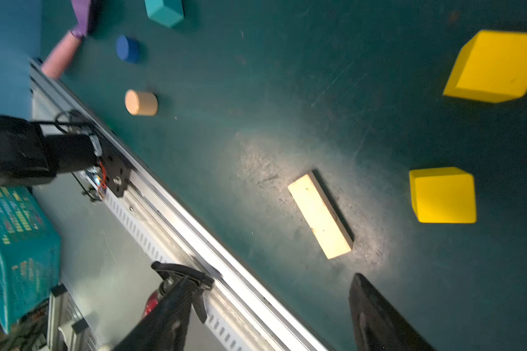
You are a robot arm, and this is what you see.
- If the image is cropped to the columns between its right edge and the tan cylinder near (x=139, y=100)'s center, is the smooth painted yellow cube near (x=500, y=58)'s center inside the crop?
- Yes
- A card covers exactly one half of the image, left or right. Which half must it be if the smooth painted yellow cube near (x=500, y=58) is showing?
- Left
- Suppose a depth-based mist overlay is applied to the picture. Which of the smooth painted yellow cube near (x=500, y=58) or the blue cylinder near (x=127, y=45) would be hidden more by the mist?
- The blue cylinder
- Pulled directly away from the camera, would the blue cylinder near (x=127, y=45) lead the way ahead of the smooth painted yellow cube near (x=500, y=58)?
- Yes
